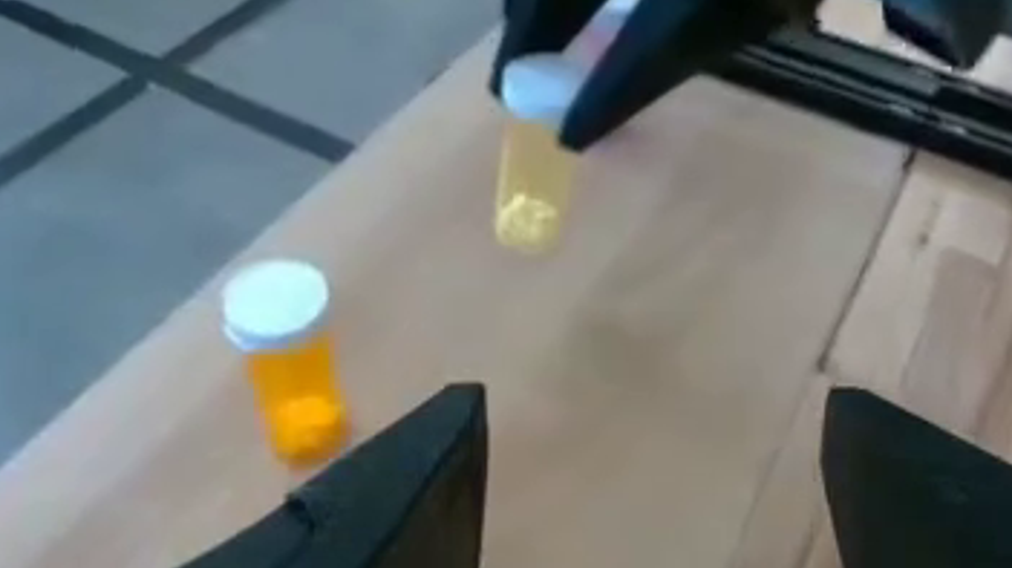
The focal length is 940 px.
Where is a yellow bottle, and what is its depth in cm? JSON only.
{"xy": [278, 295], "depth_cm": 24.0}
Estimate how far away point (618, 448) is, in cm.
28.8
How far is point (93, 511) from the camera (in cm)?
26.0
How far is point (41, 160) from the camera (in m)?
1.82
